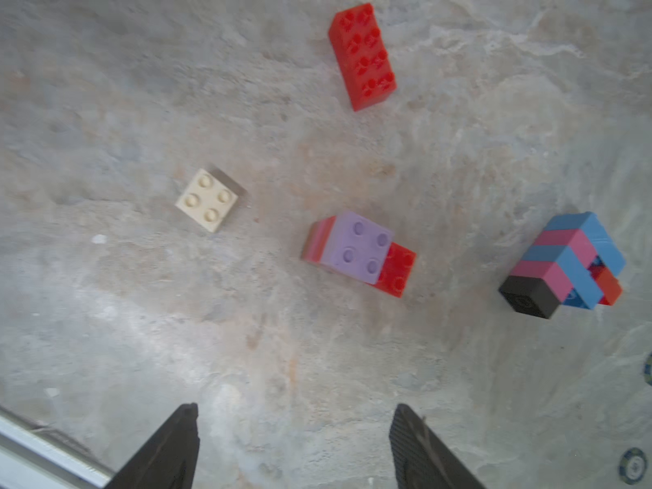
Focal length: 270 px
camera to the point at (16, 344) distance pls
16.6 centimeters

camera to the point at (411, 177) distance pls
26.5 centimeters

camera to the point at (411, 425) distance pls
8.3 centimeters

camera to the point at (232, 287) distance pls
21.4 centimeters

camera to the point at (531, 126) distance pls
30.7 centimeters

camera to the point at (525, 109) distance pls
30.4 centimeters

